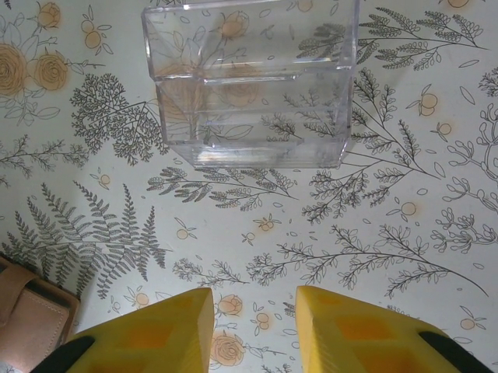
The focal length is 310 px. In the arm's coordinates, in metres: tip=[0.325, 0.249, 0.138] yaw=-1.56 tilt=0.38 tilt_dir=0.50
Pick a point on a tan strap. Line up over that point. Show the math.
Tan strap: pixel (14, 277)
Going straight down, the gripper lands at: (285, 218)
Offset right in the image ≈ -0.216 m
Offset up in the image ≈ -0.050 m
Image right, in the arm's axes = (cos(yaw), sin(yaw)) = (cos(-1.56), sin(-1.56)) = (0.011, -1.000)
Image up, in the arm's axes = (-sin(yaw), cos(yaw)) = (1.000, 0.011)
Move = offset right × image right + offset up × image up = -0.216 × (0.011, -1.000) + (-0.050) × (1.000, 0.011) = (-0.052, 0.215) m
Target = tip + move = (0.325, 0.249) + (-0.052, 0.215) = (0.273, 0.464) m
Length of the move = √((-0.052)² + 0.215²) = 0.221 m
Lined up already (within 0.02 m)? 0.221 ≥ 0.02, so no
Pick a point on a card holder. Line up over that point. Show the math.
Card holder: pixel (36, 310)
Going straight down, the gripper lands at: (285, 218)
Offset right in the image ≈ -0.197 m
Offset up in the image ≈ -0.076 m
Image right, in the arm's axes = (cos(yaw), sin(yaw)) = (cos(-1.56), sin(-1.56)) = (0.011, -1.000)
Image up, in the arm's axes = (-sin(yaw), cos(yaw)) = (1.000, 0.011)
Move = offset right × image right + offset up × image up = -0.197 × (0.011, -1.000) + (-0.076) × (1.000, 0.011) = (-0.078, 0.196) m
Target = tip + move = (0.325, 0.249) + (-0.078, 0.196) = (0.247, 0.445) m
Length of the move = √((-0.078)² + 0.196²) = 0.211 m
Lined up already (within 0.02 m)? 0.211 ≥ 0.02, so no
